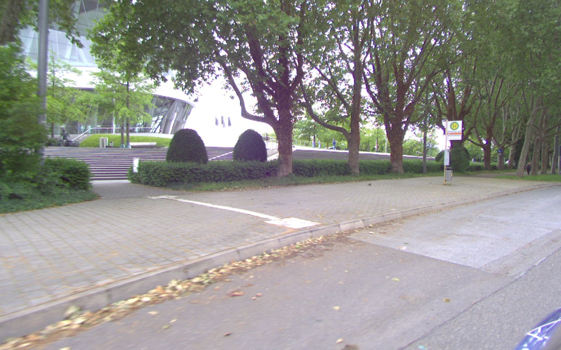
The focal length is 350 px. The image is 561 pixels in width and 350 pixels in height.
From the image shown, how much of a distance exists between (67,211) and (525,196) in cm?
1748

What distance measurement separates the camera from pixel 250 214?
7850mm

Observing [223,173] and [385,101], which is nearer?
[223,173]

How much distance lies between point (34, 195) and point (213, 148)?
24.0 meters

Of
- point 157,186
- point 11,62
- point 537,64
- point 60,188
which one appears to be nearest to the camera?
point 11,62

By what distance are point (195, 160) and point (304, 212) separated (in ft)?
29.4

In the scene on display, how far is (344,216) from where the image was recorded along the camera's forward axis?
8.05 meters

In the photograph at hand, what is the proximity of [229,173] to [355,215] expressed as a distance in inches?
365

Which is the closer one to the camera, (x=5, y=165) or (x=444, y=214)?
(x=5, y=165)

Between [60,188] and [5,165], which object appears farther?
[60,188]

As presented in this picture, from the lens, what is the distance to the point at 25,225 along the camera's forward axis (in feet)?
19.3

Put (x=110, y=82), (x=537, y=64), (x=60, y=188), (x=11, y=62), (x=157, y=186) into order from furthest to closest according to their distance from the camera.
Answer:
1. (x=110, y=82)
2. (x=537, y=64)
3. (x=157, y=186)
4. (x=60, y=188)
5. (x=11, y=62)

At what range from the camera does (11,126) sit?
8114mm

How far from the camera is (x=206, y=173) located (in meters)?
15.7

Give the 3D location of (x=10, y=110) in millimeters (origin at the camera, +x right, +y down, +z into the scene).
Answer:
(-6729, -1547, 8242)

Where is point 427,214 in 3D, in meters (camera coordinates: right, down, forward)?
(4.05, 1.04, 10.07)

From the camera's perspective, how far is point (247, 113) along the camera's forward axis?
18.2 meters

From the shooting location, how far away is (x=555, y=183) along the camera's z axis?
25.0m

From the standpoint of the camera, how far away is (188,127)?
16552 mm

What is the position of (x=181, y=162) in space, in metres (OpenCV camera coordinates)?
(-4.27, -0.53, 14.87)

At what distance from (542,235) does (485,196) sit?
760 centimetres

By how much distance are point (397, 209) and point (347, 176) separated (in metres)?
13.0

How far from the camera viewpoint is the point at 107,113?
108 feet
